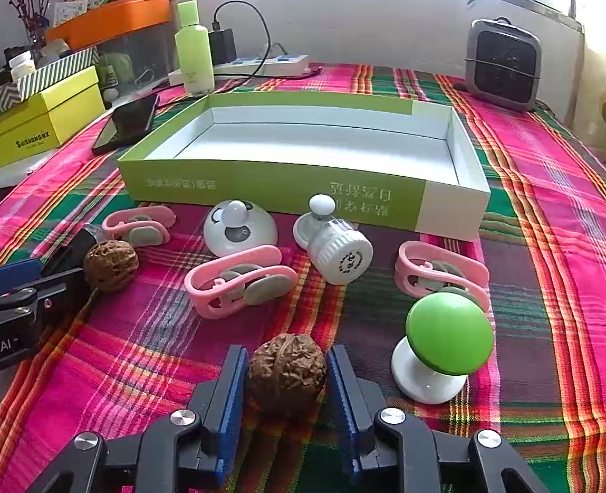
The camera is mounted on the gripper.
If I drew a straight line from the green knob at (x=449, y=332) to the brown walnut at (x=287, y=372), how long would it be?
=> 5.7 cm
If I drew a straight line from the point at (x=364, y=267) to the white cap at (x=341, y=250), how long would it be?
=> 2.0 cm
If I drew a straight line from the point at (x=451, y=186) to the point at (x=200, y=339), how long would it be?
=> 14.5 cm
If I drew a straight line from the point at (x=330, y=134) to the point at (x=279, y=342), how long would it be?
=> 21.9 cm
